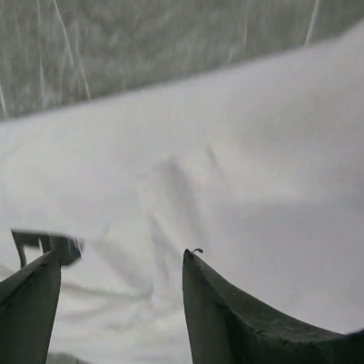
The white shirt seen at (x=243, y=163) lies at roughly 20.2 centimeters from the camera.
Compared with the fingertips, the white shirt seen at (x=243, y=163) sits off to the side by 6.8 centimeters right.
